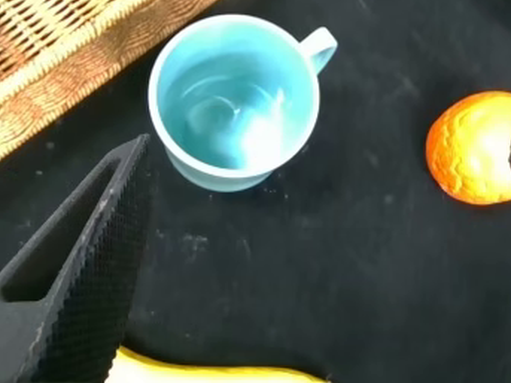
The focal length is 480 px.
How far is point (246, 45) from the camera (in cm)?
25.0
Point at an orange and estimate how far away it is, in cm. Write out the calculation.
Location: (474, 130)
Edges: (457, 199), (507, 92)
Size in the image = √((507 − 457)² + (199 − 92)²) = 118 px
True size ≈ 7.2 cm
Depth = focal length × true size / size in the image = 480 × 7.2 / 118 = 29.3 cm
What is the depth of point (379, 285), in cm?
31.5
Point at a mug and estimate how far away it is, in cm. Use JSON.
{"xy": [233, 82], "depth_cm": 29.6}
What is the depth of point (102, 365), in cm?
8.5
